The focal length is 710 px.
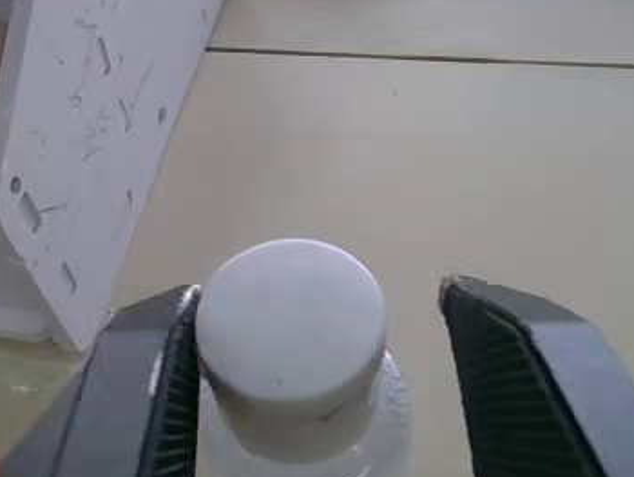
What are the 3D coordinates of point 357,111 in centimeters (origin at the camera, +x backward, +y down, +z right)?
(-24.0, -4.2, 1.3)

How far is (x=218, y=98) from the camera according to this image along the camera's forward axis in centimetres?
24.7

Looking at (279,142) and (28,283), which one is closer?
(28,283)

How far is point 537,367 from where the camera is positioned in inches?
2.85

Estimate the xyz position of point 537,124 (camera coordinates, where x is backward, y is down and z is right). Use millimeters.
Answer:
(-233, -36, 70)

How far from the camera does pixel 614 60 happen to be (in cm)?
24.8

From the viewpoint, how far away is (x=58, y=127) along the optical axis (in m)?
0.163

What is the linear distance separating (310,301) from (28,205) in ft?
0.306

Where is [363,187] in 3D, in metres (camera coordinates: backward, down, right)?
(-0.219, -0.016, 0.014)

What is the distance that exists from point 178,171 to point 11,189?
0.085 metres

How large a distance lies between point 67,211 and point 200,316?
9.9cm

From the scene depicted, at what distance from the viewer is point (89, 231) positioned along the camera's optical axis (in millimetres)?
185

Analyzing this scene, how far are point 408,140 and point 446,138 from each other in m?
0.012

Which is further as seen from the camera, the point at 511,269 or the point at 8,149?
the point at 511,269

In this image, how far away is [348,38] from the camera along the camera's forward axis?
0.263 meters

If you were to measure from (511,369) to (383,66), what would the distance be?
19.0cm

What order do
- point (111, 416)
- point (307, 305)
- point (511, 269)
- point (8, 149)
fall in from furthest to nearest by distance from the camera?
1. point (511, 269)
2. point (8, 149)
3. point (307, 305)
4. point (111, 416)

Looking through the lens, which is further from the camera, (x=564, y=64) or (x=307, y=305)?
(x=564, y=64)

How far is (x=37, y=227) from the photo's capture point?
159mm

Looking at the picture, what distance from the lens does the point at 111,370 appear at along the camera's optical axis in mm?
73

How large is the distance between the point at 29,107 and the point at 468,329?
0.108 metres

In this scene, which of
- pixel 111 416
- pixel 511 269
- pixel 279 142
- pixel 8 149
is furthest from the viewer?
pixel 279 142

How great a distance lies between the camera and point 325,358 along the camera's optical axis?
84 millimetres
